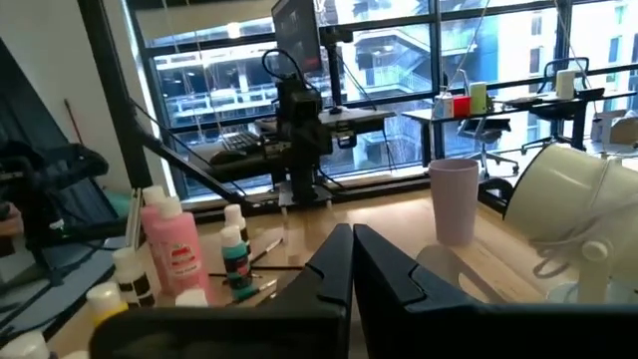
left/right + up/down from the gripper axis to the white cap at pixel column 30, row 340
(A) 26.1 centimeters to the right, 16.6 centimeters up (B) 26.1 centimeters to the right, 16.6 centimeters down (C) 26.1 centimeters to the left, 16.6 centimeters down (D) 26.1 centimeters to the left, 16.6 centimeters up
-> C
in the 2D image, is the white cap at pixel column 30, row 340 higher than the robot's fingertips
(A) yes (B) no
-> B
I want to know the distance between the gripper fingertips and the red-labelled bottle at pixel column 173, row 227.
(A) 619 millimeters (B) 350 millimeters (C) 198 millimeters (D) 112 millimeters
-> B
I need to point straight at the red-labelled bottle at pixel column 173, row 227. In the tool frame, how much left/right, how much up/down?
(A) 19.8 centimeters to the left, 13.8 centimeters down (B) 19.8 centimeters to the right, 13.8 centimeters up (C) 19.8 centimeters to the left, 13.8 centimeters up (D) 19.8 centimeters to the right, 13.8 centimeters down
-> A
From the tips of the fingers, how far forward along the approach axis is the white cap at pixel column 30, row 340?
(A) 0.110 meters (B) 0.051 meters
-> A
